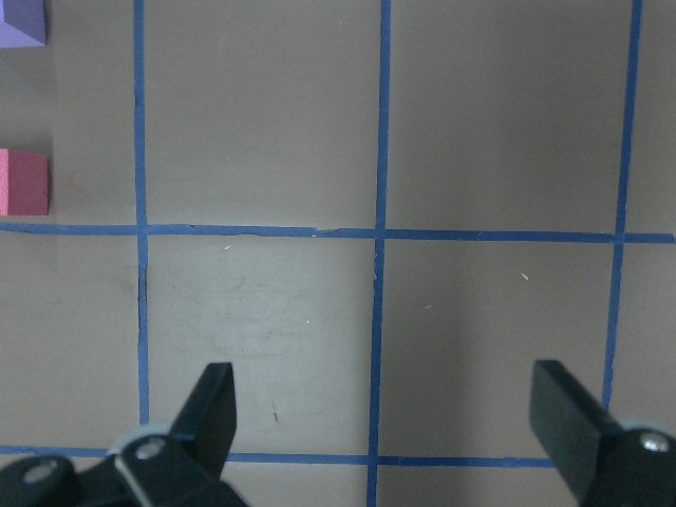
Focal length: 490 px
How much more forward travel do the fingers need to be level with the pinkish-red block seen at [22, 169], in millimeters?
Approximately 310mm.

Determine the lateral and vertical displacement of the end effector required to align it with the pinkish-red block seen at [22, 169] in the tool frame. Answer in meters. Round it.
You'd move 0.32m left and 0.05m up.

